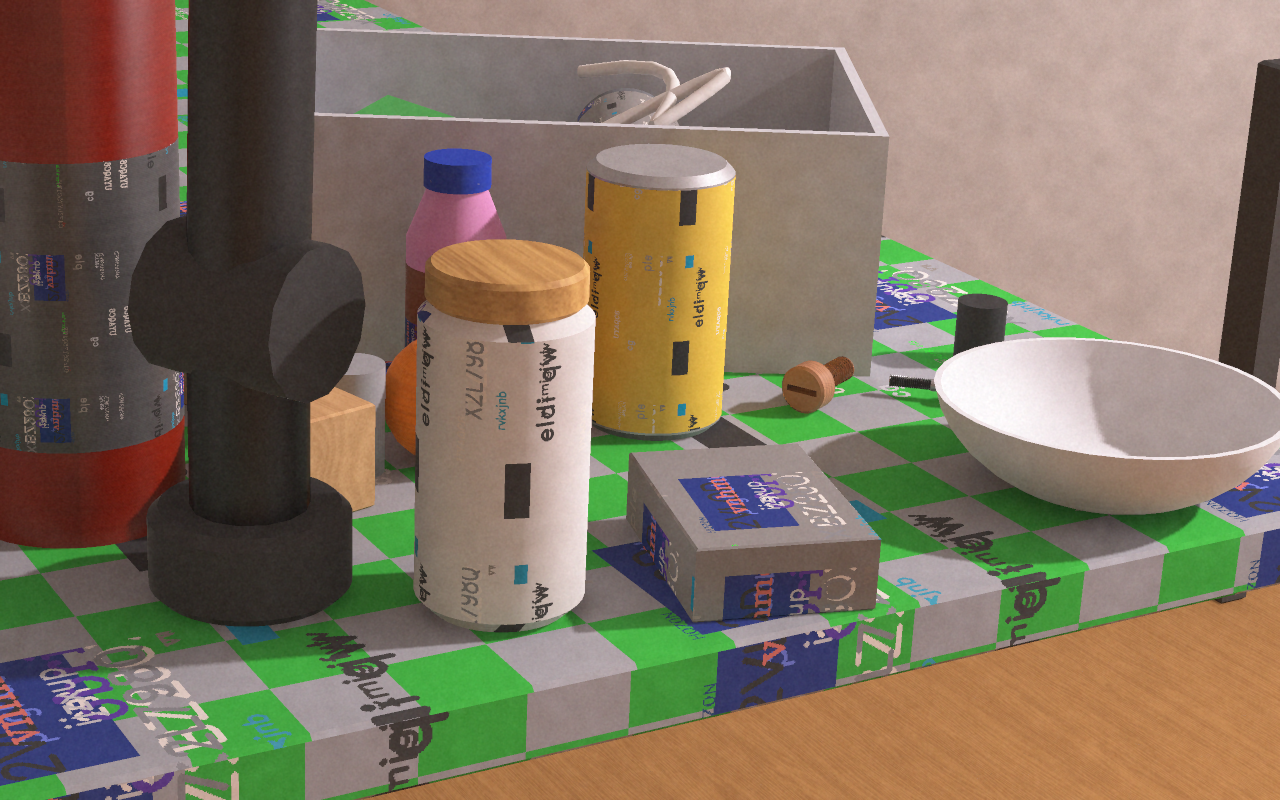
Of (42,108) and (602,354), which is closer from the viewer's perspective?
(42,108)

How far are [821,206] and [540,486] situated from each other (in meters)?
0.328

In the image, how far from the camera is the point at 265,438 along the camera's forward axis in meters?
0.884

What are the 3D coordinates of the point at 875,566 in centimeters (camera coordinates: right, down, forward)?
(9.0, 6.3, 92.6)

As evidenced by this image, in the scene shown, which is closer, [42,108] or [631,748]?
[42,108]

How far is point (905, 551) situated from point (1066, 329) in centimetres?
32.1

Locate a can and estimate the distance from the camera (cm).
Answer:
[658,287], 106.3 cm

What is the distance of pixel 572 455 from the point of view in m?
0.884

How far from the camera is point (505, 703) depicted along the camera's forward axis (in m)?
0.855

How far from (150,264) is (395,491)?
0.187m

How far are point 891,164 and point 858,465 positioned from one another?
7.791 ft

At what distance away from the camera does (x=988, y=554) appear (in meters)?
0.988

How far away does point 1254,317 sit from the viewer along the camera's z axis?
280.2 cm

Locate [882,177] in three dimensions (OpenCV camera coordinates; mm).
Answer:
(115, -105, 1152)

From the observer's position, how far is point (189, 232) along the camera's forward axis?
2.851 feet

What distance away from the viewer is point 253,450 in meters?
0.885

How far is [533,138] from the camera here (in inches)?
44.93
